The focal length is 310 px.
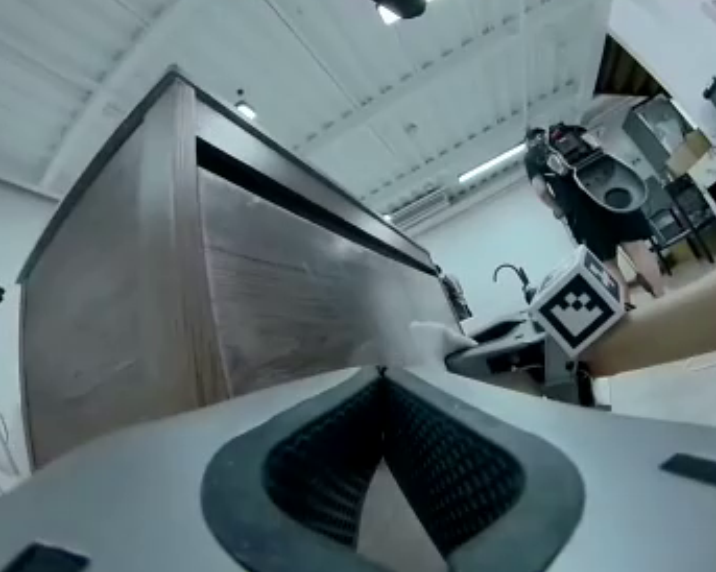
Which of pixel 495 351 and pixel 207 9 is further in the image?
pixel 207 9

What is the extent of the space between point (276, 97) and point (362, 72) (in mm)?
866

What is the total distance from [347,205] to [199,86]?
0.887 ft

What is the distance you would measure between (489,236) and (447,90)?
100.34 inches

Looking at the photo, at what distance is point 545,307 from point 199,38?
2.732 meters

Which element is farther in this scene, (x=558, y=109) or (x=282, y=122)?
(x=558, y=109)

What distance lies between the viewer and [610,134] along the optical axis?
4299 millimetres

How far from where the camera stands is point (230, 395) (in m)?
0.157

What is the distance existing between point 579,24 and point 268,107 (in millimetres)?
3772

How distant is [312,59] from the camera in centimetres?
225.8

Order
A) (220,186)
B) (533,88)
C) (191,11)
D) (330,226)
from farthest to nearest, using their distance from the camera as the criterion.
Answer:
(533,88) → (191,11) → (330,226) → (220,186)

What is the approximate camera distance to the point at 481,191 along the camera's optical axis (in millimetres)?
4800

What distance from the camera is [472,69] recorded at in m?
2.833

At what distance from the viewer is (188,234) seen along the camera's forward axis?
0.171m

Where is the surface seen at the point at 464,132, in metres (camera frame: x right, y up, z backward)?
(1.543, 2.176, -3.987)

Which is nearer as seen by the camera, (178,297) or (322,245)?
(178,297)

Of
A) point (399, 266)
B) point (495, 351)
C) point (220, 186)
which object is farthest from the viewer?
point (399, 266)

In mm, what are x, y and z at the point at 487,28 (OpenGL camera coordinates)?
(1315, 2562, -2326)

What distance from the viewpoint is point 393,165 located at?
14.002 feet

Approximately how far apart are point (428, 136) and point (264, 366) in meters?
4.314

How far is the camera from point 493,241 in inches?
188.45

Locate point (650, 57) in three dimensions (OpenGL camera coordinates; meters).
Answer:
(3.120, 2.237, -1.930)

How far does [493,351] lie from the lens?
1.044ft
